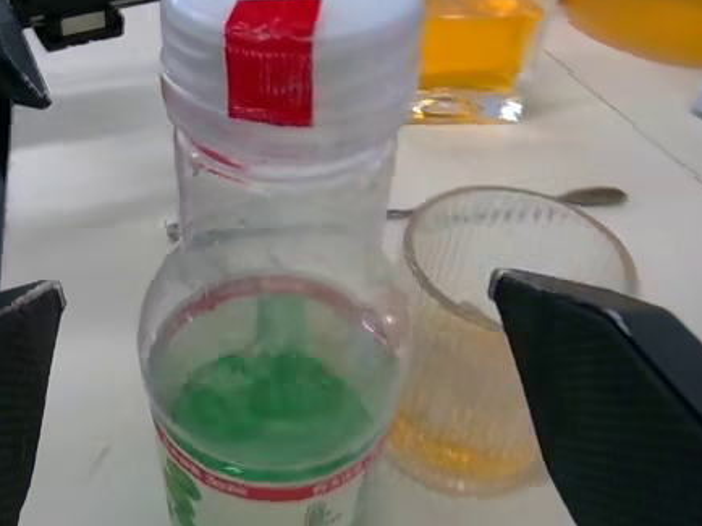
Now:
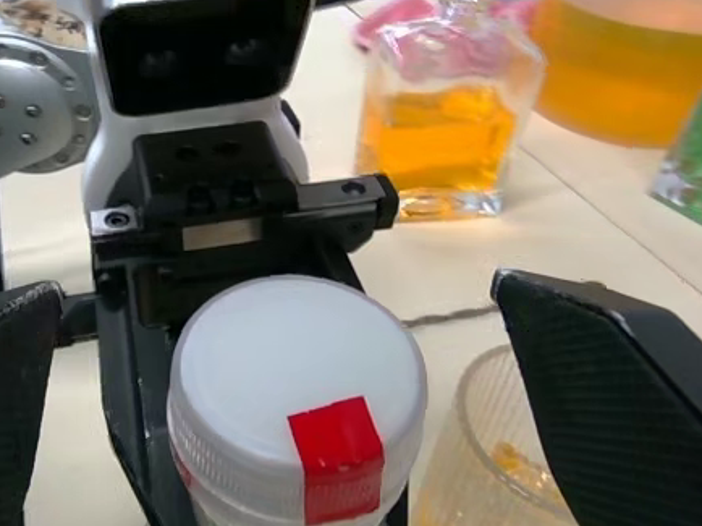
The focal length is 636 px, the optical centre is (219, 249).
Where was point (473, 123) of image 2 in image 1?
[495, 20]
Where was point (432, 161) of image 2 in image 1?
[451, 58]
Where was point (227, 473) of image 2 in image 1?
moved
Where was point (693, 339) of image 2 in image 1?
on the gripper
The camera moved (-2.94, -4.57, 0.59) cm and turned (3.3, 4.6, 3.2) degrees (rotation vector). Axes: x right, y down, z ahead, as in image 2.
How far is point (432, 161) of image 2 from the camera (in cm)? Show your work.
Match in image 1: (451, 58)
Lens distortion: small
With the camera's turn undone = (451, 58) rotated by (-3.3, -4.6, -3.2) degrees = (382, 91)
Disparity in y = 91 - 161 = -70 px
Pixels from centre = 91 - 249 = -158 px
Depth = (focal length * move down - pixels from centre * move ahead) / disparity = (636 * (-4.57) - (-158) * 0.59) / (-70) = (-2906.52 - (-93.22)) / (-70) = -2813.3 / (-70) = 40.2 cm
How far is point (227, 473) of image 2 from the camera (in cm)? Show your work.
Match in image 1: it moved, so can't triangulate
Depth ≈ 8.2 cm
